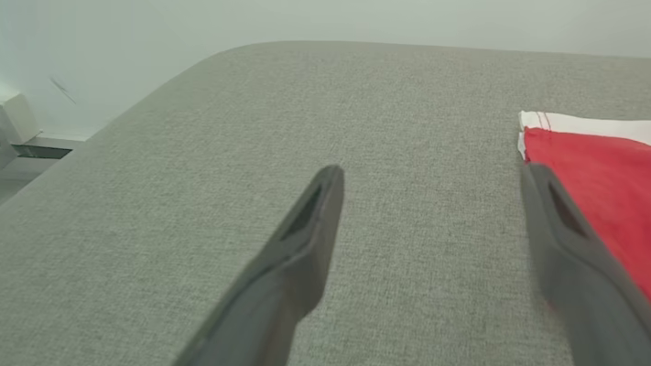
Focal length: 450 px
(1) How far does the point at (x=309, y=30) lie from the point of view of this shot? Reply in plain English.
Solution: Close to 0.672 m.
(2) Out of the point at (x=439, y=361) and the point at (x=461, y=141), which one is the farther away? Reply in plain English.
Solution: Looks like the point at (x=461, y=141).
(3) which of the point at (x=154, y=198) and the point at (x=484, y=54) does the camera see from farther away
Reply in plain English.
Solution: Looks like the point at (x=484, y=54).
